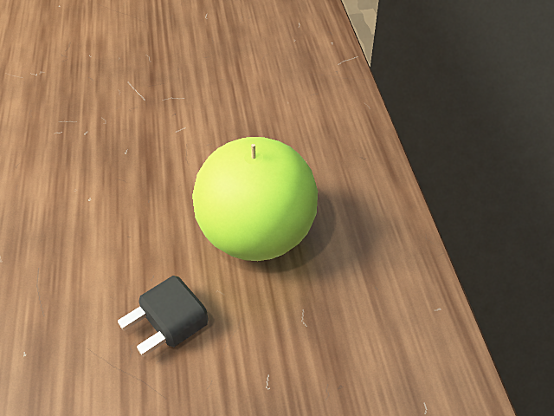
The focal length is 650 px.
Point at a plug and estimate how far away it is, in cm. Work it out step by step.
Location: (167, 315)
Edge pixels: (146, 292), (179, 342)
Span in the image = √((179 − 146)² + (342 − 292)²) = 60 px
Physical span ≈ 3.7 cm
Distance = focal length × physical span / span in the image = 650 × 3.7 / 60 = 40.1 cm
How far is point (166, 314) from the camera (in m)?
0.379
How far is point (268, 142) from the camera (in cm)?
40.0
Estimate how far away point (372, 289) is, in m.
0.413
